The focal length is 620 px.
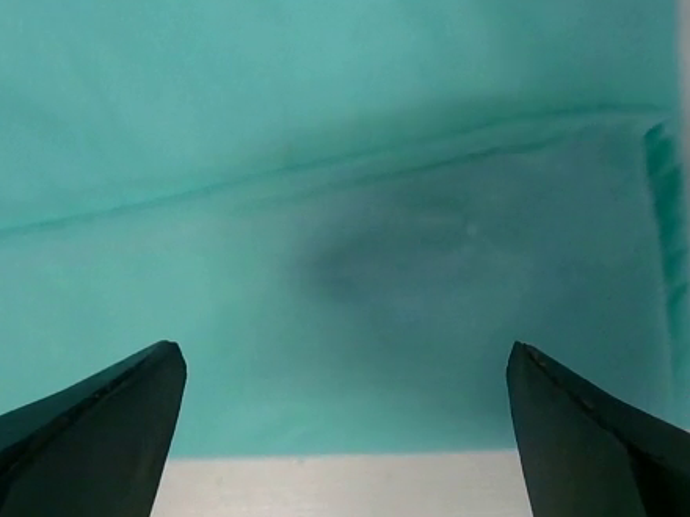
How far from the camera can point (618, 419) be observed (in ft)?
0.304

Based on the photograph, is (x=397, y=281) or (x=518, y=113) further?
(x=397, y=281)

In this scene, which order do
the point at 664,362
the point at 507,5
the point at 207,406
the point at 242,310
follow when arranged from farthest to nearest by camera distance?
1. the point at 207,406
2. the point at 242,310
3. the point at 664,362
4. the point at 507,5

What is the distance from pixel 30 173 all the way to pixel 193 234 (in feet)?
0.199

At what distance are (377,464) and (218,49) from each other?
161 millimetres

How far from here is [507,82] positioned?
16.2 centimetres

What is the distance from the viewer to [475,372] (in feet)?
0.679

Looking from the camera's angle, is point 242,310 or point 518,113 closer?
point 518,113

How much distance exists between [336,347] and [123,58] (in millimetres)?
114

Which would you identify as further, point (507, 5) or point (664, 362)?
point (664, 362)

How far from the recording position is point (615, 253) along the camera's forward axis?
17.6cm

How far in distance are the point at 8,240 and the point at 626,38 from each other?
215 millimetres

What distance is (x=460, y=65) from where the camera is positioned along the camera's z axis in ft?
0.536

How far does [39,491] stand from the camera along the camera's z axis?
0.085m

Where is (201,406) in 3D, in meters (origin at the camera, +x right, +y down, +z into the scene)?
(-0.058, 0.060, 0.248)

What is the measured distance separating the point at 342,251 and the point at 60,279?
0.113 m

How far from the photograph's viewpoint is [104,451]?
4.17 inches

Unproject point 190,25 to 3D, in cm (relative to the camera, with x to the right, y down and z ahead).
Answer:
(-4.3, -6.5, 17.7)

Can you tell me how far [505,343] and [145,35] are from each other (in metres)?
0.145

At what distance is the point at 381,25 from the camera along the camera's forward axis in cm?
16.4

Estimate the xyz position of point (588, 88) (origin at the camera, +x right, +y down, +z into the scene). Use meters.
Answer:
(0.063, -0.044, 0.158)

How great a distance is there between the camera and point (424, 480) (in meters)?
0.237

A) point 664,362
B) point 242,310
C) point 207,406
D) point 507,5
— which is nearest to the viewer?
point 507,5
